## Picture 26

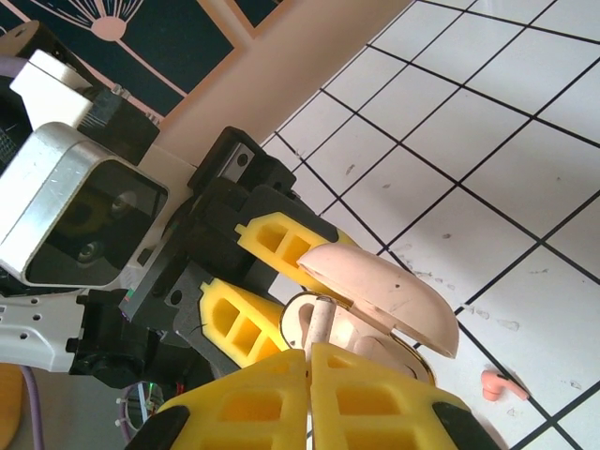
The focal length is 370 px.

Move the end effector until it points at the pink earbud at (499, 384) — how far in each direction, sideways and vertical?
Right: 5.8 inches; down: 6.2 inches
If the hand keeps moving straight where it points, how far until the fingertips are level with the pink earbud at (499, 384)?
About 5.0 inches
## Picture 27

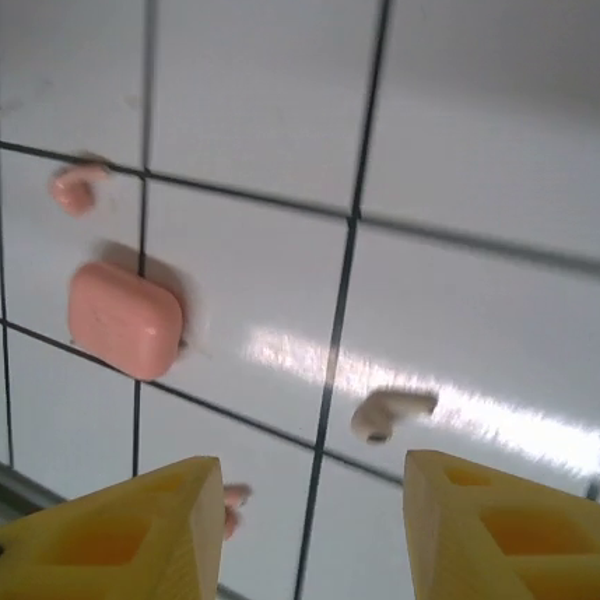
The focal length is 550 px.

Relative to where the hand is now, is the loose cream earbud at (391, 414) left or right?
Right
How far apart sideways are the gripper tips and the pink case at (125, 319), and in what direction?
Left: 3.1 inches
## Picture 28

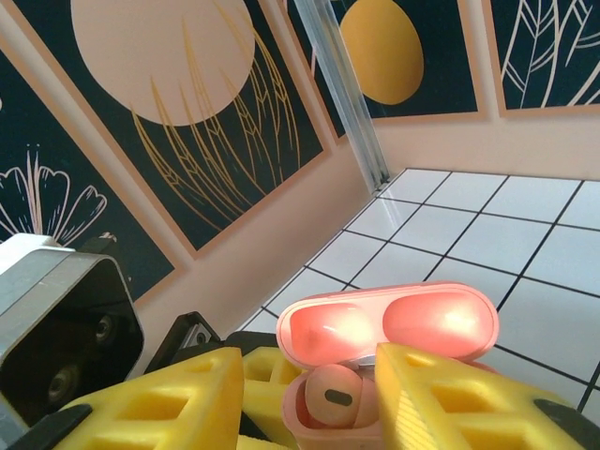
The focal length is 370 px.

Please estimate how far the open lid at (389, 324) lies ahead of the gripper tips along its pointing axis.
About 0.5 inches
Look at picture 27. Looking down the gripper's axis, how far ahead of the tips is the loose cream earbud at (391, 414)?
About 3.9 inches
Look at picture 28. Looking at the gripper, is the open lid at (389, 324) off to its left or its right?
Right
